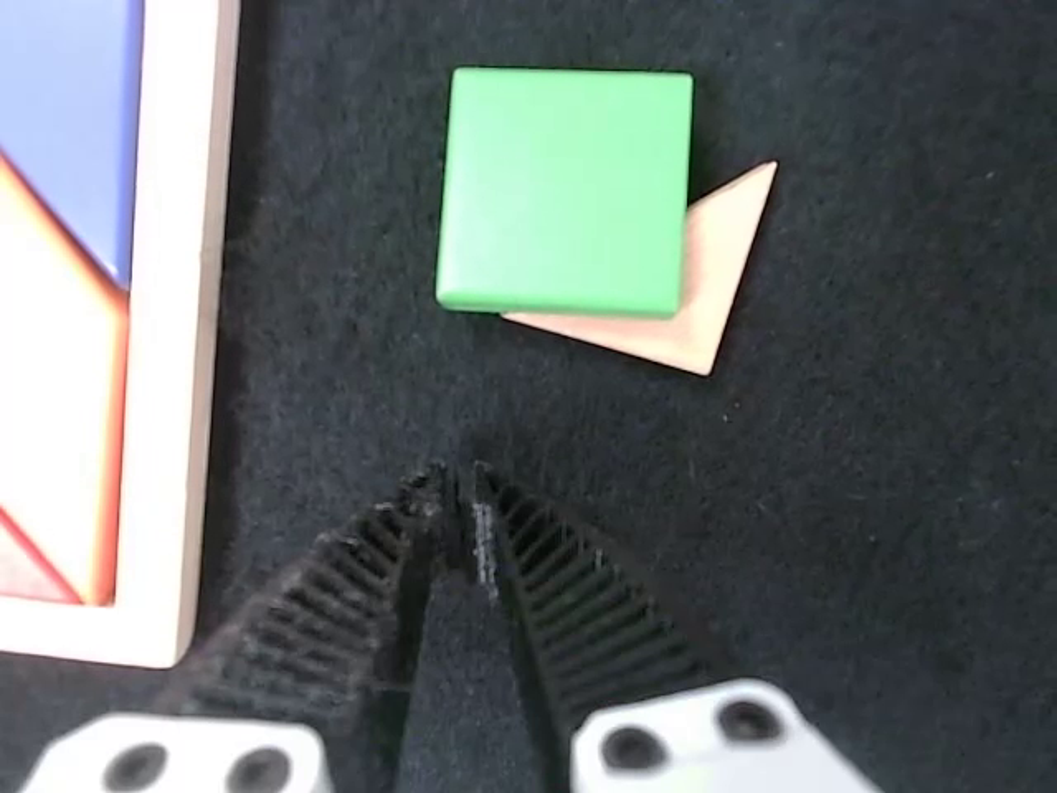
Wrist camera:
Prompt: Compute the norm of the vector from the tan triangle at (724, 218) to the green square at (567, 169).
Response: 2.7 centimeters

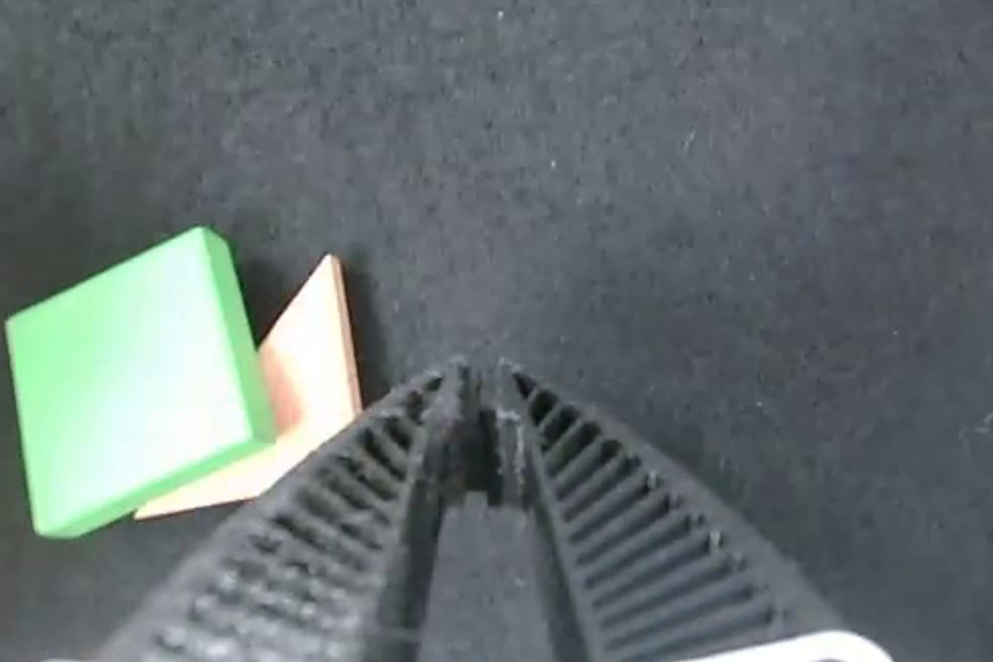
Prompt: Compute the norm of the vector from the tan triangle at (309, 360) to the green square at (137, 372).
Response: 2.4 centimeters

